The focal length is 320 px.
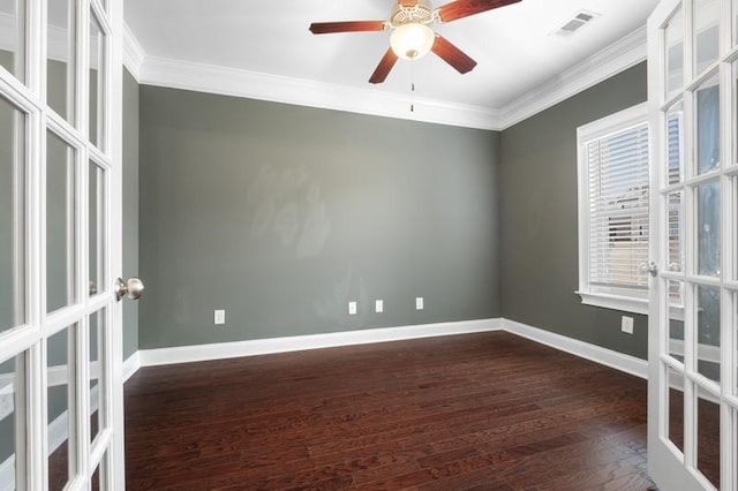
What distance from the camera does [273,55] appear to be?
8.91 ft

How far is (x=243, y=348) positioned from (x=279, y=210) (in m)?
1.33

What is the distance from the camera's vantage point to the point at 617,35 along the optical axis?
2.45 m

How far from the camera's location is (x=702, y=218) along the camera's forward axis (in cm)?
104

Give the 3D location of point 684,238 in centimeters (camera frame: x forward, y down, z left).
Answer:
(112, -3, -111)

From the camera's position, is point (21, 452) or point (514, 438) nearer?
point (21, 452)

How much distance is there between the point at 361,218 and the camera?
335 cm

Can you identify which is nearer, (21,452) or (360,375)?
(21,452)

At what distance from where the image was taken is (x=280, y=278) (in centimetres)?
309

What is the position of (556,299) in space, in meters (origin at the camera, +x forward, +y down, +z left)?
(3.18, 0.53, -1.86)

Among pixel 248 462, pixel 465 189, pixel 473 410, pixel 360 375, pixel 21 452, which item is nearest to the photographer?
pixel 21 452

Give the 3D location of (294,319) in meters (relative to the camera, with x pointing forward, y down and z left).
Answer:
(3.11, 0.72, 0.72)

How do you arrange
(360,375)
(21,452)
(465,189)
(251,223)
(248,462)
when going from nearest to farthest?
(21,452), (248,462), (360,375), (251,223), (465,189)

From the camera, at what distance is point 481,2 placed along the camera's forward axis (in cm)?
167

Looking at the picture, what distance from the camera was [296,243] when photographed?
123 inches

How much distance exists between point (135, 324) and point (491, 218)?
12.4 feet

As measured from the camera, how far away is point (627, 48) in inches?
98.2

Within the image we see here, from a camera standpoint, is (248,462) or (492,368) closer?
(248,462)

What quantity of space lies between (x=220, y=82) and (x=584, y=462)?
3720 millimetres

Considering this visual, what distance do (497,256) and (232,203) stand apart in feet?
9.93

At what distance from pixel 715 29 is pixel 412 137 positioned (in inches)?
107

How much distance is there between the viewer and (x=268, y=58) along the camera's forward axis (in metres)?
2.74

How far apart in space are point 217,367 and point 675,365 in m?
2.89
